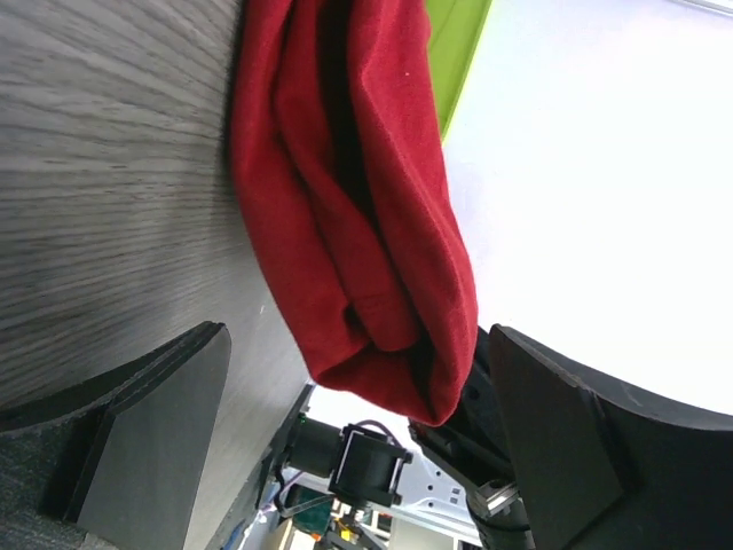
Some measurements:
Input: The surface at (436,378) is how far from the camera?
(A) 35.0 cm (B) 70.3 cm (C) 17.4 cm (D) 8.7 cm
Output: (C)
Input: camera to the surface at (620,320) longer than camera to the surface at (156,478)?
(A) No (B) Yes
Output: (B)
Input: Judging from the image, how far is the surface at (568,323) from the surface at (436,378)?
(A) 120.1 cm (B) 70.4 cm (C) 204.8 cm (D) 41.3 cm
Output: (B)
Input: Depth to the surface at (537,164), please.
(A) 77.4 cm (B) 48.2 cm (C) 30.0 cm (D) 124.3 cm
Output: (A)
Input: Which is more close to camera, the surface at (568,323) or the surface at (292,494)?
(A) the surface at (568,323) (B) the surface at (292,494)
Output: (B)
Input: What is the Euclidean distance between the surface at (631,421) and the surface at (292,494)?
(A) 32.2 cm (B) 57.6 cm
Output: (B)
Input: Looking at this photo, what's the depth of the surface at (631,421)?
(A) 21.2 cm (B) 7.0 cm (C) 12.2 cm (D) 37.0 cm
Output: (B)
